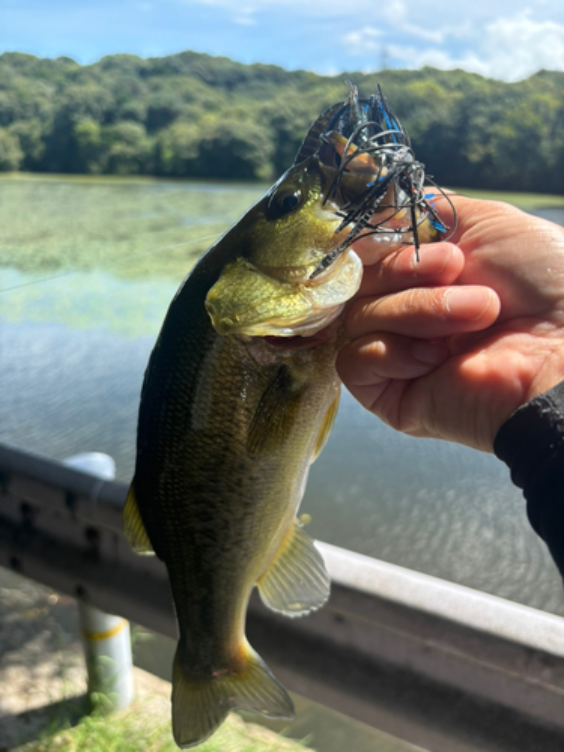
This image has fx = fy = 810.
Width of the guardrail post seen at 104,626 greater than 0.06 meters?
yes
